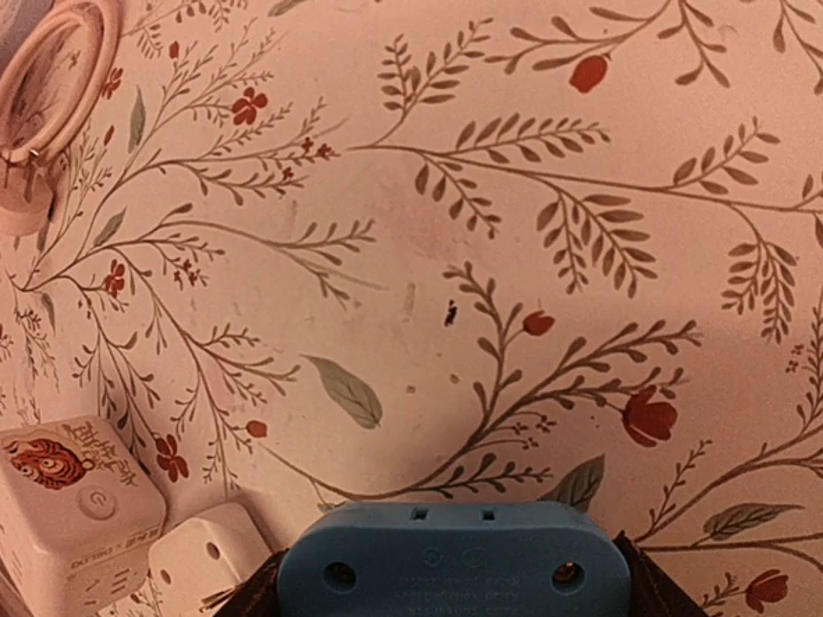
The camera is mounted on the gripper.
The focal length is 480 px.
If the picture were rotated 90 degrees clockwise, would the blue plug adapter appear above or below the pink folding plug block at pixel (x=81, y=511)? below
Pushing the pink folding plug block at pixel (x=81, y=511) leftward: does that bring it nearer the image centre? no
